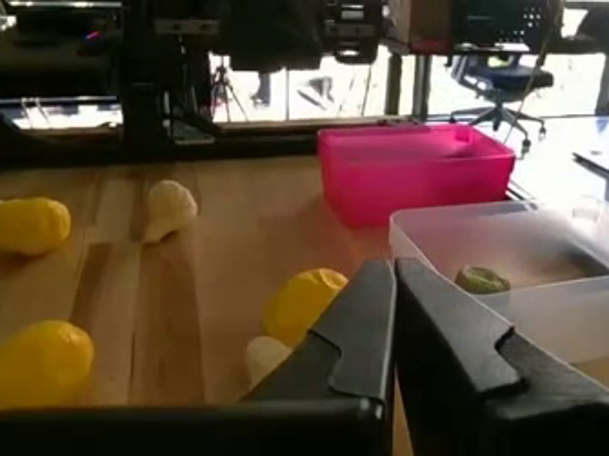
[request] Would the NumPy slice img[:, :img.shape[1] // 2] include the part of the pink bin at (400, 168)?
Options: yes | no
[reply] no
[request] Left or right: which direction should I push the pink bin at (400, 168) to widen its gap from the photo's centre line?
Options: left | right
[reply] right
